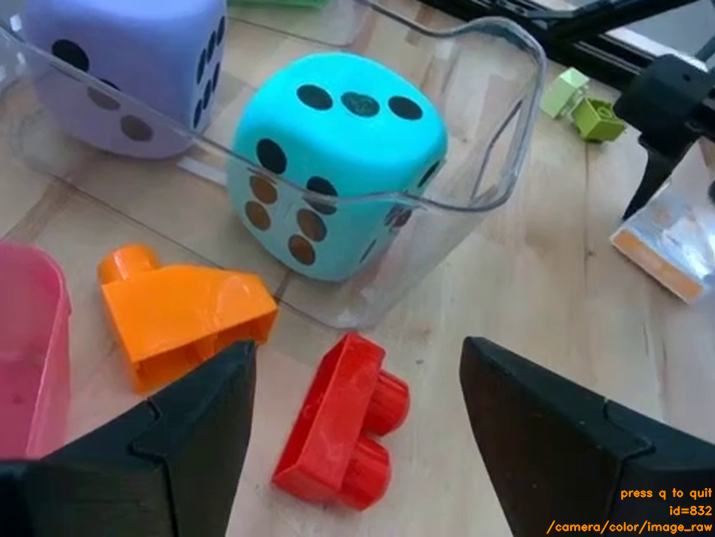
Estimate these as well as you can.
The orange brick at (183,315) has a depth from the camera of 18.9 cm.
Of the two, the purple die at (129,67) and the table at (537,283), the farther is the table.
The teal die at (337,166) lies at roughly 19.6 cm from the camera.
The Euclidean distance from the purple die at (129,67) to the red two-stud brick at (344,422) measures 18.5 cm.
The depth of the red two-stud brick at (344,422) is 18.4 cm.
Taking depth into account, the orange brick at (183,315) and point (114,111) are 11.1 cm apart.
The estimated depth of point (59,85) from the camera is 21.9 cm.
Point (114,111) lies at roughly 22.3 cm from the camera.
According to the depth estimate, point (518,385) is 8.3 cm from the camera.
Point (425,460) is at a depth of 21.9 cm.
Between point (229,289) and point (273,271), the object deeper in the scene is point (273,271).
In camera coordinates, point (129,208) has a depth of 24.5 cm.
